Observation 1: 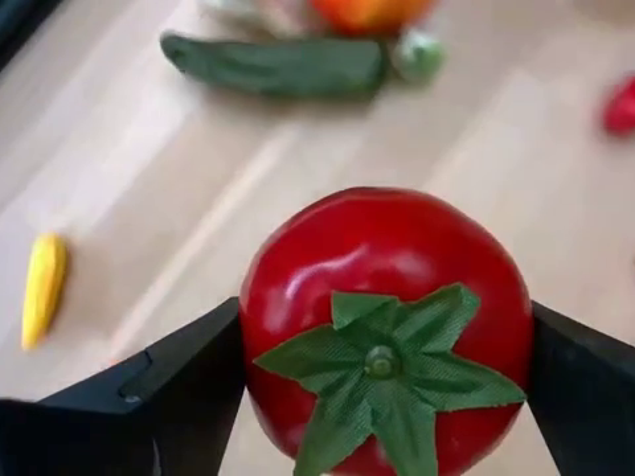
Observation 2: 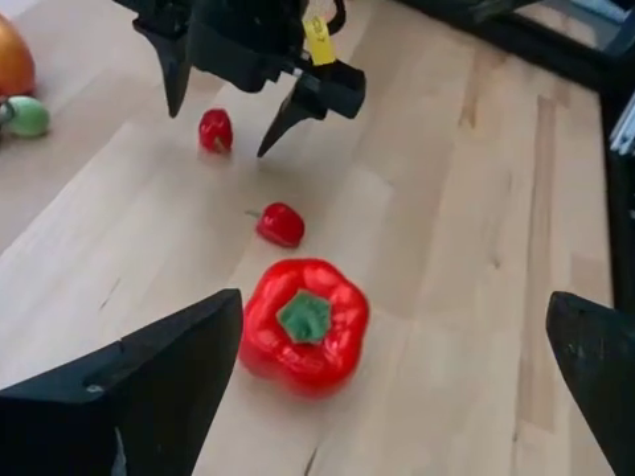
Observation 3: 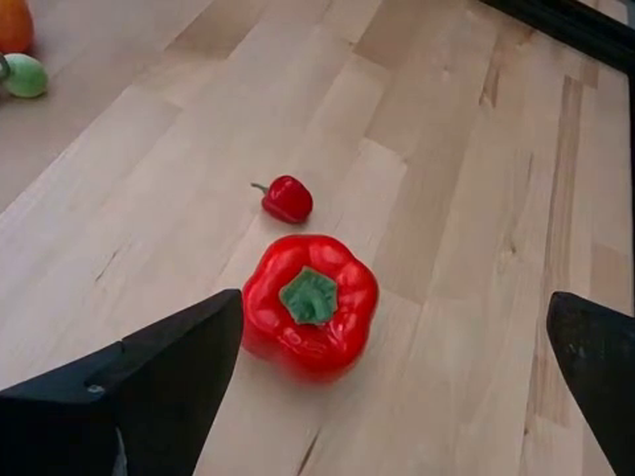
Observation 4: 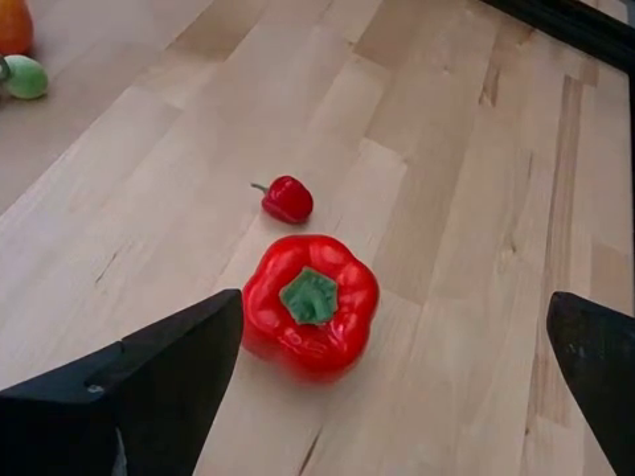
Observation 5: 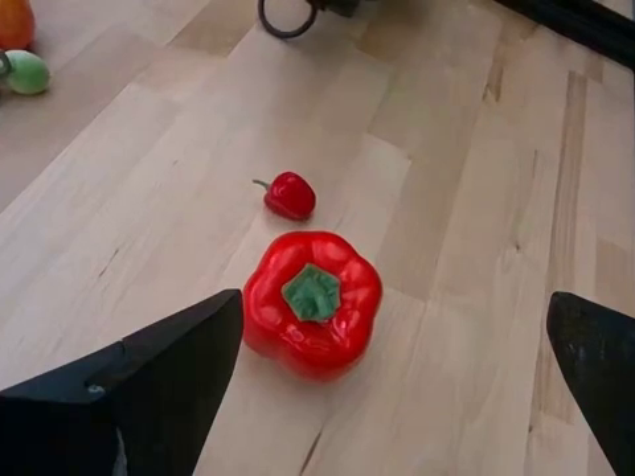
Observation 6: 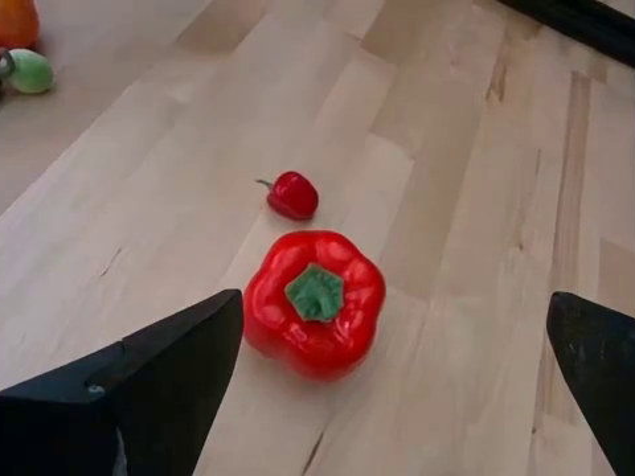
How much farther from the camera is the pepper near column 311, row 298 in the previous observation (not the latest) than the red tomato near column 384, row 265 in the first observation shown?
130 mm
